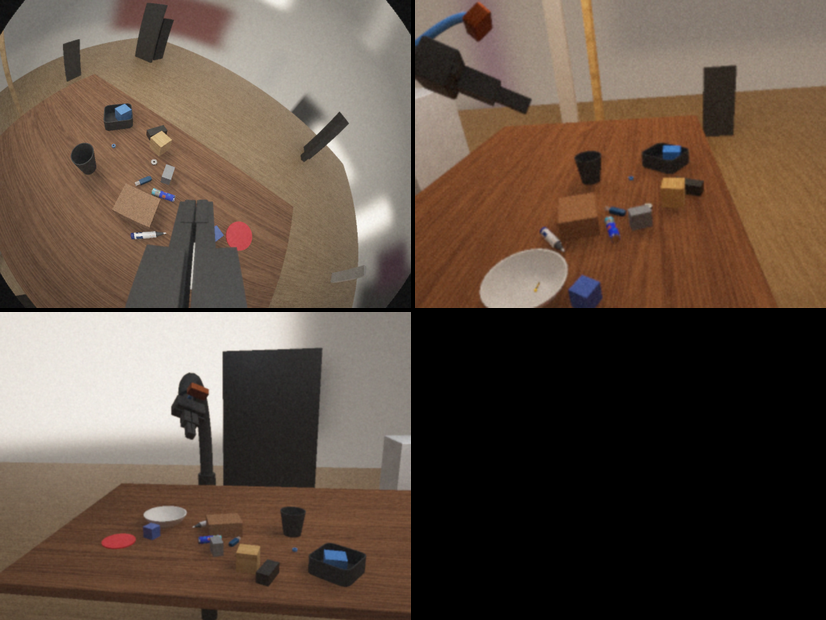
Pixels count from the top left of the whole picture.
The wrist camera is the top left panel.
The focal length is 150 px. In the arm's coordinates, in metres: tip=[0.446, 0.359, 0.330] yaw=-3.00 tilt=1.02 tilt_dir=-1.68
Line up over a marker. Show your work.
Marker: pixel (146, 235)
Spot straight below the gripper: (163, 236)
Gap right in the image: about -0.048 m
Gap up in the image: about -0.004 m
Image right, in the arm's axes = (cos(yaw), sin(yaw)) = (cos(-3.00), sin(-3.00)) = (-0.990, -0.141)
Image up, in the arm's axes = (-sin(yaw), cos(yaw)) = (0.141, -0.990)
Move = gap right * image right + gap up * image up = -0.048 * (-0.990, -0.141) + (-0.004) * (0.141, -0.990) = (0.047, 0.011) m
Target = tip + move = (0.446, 0.359) + (0.047, 0.011) = (0.493, 0.370) m
Distance to move = sqrt(0.047^2 + 0.011^2) = 0.048 m
Lined up already (within 0.02 m)? 0.048 >= 0.02, so no
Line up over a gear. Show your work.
Gear: pixel (153, 161)
Spot straight below the gripper: (163, 236)
Gap right in the image: about -0.060 m
Gap up in the image: about 0.236 m
Image right, in the arm's axes = (cos(yaw), sin(yaw)) = (cos(-3.00), sin(-3.00)) = (-0.990, -0.141)
Image up, in the arm's axes = (-sin(yaw), cos(yaw)) = (0.141, -0.990)
Move = gap right * image right + gap up * image up = -0.060 * (-0.990, -0.141) + 0.236 * (0.141, -0.990) = (0.093, -0.225) m
Target = tip + move = (0.446, 0.359) + (0.093, -0.225) = (0.539, 0.134) m
Distance to move = sqrt(0.093^2 + (-0.225)^2) = 0.243 m
Lined up already (within 0.02 m)? 0.243 >= 0.02, so no
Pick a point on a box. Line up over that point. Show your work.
Box: pixel (136, 206)
Spot straight below the gripper: (163, 236)
Gap right in the image: about -0.081 m
Gap up in the image: about 0.063 m
Image right, in the arm's axes = (cos(yaw), sin(yaw)) = (cos(-3.00), sin(-3.00)) = (-0.990, -0.141)
Image up, in the arm's axes = (-sin(yaw), cos(yaw)) = (0.141, -0.990)
Move = gap right * image right + gap up * image up = -0.081 * (-0.990, -0.141) + 0.063 * (0.141, -0.990) = (0.089, -0.051) m
Target = tip + move = (0.446, 0.359) + (0.089, -0.051) = (0.535, 0.308) m
Distance to move = sqrt(0.089^2 + (-0.051)^2) = 0.103 m
Lined up already (within 0.02 m)? 0.103 >= 0.02, so no
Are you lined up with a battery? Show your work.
Battery: pixel (163, 195)
Spot straight below the gripper: (163, 236)
Gap right in the image: about -0.012 m
Gap up in the image: about 0.118 m
Image right, in the arm's axes = (cos(yaw), sin(yaw)) = (cos(-3.00), sin(-3.00)) = (-0.990, -0.141)
Image up, in the arm's axes = (-sin(yaw), cos(yaw)) = (0.141, -0.990)
Move = gap right * image right + gap up * image up = -0.012 * (-0.990, -0.141) + 0.118 * (0.141, -0.990) = (0.029, -0.115) m
Target = tip + move = (0.446, 0.359) + (0.029, -0.115) = (0.475, 0.244) m
Distance to move = sqrt(0.029^2 + (-0.115)^2) = 0.119 m
Lined up (within 0.02 m)? 0.119 >= 0.02, so no
